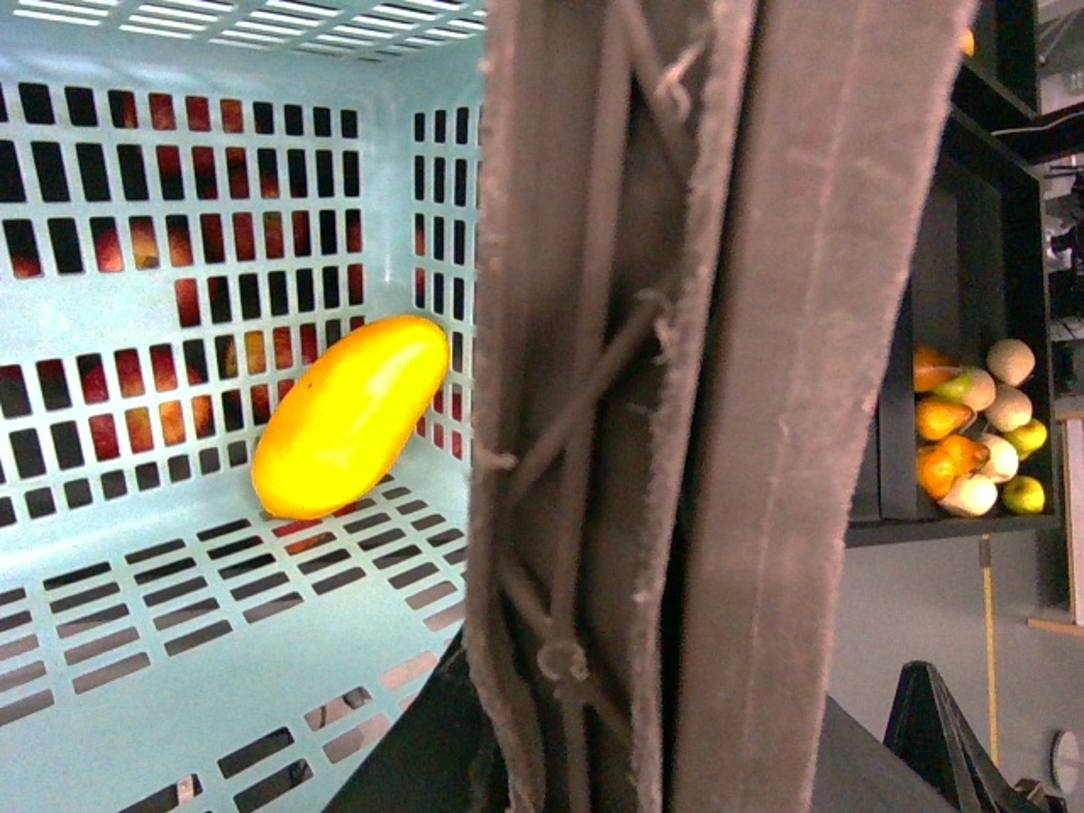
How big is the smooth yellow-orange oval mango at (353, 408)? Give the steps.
True size ≈ 11.1 cm
Opposite edges: (277, 516), (419, 317)
Apparent size = √((419 - 277)² + (516 - 317)²) = 244 px
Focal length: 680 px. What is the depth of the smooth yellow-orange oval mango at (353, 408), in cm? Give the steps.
Distance from the camera = focal length × true size / apparent size = 680 × 11.1 / 244 = 30.9 cm
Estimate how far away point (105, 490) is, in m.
0.296
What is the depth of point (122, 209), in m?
0.270
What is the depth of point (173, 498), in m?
0.312
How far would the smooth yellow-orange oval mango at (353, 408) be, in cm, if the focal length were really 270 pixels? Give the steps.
Distance from the camera = focal length × true size / apparent size = 270 × 11.1 / 244 = 12.3 cm
